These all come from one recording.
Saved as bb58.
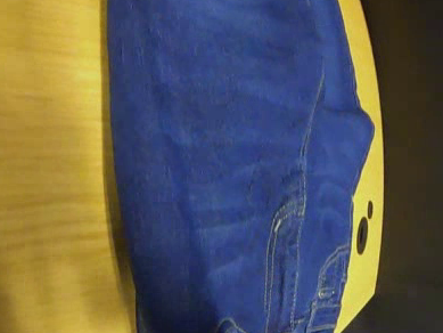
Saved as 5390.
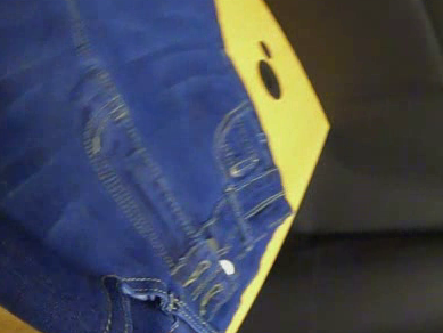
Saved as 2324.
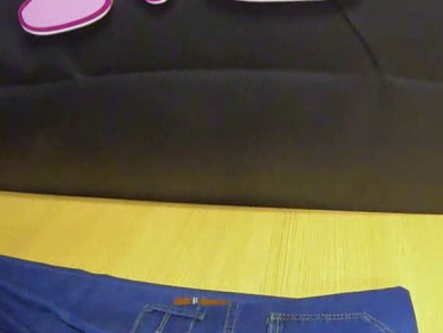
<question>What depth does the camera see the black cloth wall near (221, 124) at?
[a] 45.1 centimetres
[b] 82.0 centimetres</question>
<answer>[a] 45.1 centimetres</answer>
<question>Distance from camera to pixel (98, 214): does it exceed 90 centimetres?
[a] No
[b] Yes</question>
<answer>[a] No</answer>
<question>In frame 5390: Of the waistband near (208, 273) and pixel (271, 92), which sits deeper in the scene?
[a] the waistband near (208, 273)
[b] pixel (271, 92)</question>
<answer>[b] pixel (271, 92)</answer>
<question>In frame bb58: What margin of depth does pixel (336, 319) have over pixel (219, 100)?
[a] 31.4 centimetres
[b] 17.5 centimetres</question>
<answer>[b] 17.5 centimetres</answer>
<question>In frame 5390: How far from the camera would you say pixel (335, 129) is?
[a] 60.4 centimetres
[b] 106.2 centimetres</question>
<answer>[a] 60.4 centimetres</answer>
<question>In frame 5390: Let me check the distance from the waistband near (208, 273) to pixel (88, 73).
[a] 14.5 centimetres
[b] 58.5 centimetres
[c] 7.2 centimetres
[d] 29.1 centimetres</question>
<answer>[a] 14.5 centimetres</answer>
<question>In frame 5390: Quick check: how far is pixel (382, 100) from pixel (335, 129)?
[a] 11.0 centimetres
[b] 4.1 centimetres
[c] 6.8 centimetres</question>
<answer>[a] 11.0 centimetres</answer>
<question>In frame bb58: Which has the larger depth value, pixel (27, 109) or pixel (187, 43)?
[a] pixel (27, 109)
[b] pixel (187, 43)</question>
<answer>[b] pixel (187, 43)</answer>
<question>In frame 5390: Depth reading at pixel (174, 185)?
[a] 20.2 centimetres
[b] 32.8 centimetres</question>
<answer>[a] 20.2 centimetres</answer>
